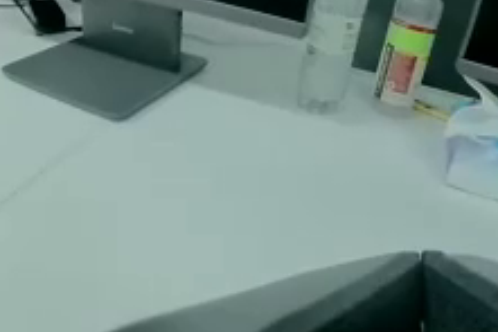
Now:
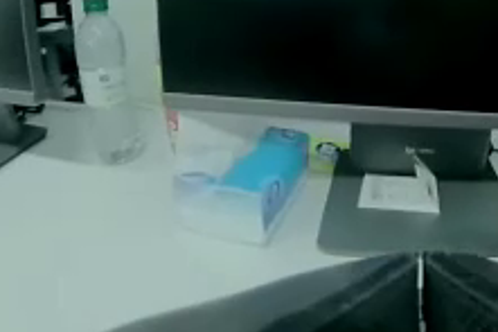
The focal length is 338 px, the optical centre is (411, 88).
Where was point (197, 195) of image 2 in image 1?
[482, 157]
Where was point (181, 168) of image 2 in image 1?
[469, 130]
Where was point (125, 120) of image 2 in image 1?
[345, 71]
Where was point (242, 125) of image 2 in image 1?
[495, 99]
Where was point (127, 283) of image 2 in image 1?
[434, 238]
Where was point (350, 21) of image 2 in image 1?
out of view
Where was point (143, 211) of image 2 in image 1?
[392, 166]
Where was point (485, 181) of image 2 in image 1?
out of view
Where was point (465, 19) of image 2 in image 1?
out of view
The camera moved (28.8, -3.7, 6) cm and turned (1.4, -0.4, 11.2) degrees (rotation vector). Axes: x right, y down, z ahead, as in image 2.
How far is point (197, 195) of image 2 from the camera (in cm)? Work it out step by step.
Same point in image 1: (482, 157)
Lens distortion: too large to triangulate
Depth ≈ 27.8 cm
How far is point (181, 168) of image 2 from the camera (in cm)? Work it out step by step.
Same point in image 1: (469, 130)
Lens distortion: too large to triangulate
Depth ≈ 28.5 cm
